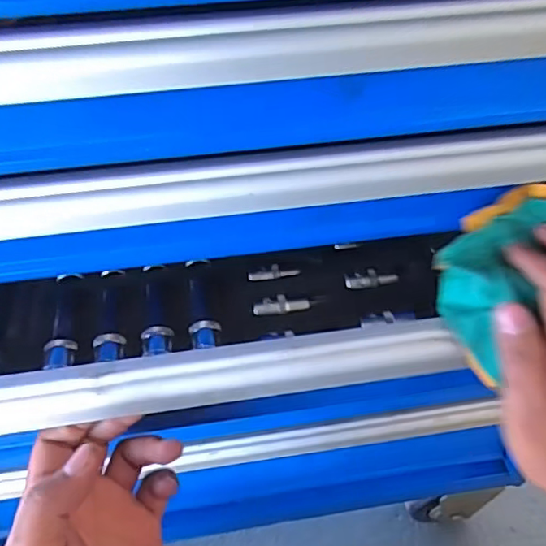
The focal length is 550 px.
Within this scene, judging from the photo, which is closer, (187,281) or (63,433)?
(63,433)

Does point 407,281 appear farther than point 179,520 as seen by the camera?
No

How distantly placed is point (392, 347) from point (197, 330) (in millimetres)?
129

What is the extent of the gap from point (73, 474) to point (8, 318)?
16.2cm

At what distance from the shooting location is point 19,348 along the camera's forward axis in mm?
365

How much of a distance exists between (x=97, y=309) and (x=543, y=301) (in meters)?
0.28

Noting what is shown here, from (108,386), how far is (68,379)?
22 millimetres

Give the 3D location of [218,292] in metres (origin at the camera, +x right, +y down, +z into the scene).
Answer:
(-0.039, 0.014, 0.395)

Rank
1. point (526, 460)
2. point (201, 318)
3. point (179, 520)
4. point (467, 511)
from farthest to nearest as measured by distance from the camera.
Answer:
point (467, 511), point (179, 520), point (201, 318), point (526, 460)

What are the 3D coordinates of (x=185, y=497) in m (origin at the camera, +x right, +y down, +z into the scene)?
(-0.101, 0.259, 0.636)

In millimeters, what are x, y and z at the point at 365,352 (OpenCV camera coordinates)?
(54, 47, 326)

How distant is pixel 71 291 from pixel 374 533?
651mm

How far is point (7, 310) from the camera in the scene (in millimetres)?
392

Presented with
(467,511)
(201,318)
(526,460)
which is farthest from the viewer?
(467,511)

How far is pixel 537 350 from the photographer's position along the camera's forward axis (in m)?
0.30

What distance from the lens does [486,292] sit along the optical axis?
1.054 feet

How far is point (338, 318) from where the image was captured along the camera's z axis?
0.38 metres

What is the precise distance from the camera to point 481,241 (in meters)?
0.34

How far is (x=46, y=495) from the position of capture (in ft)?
0.83

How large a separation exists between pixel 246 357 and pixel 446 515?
60.4 centimetres

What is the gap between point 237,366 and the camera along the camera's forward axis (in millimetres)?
317

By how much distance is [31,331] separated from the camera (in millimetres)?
377

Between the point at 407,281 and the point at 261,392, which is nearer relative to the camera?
the point at 261,392
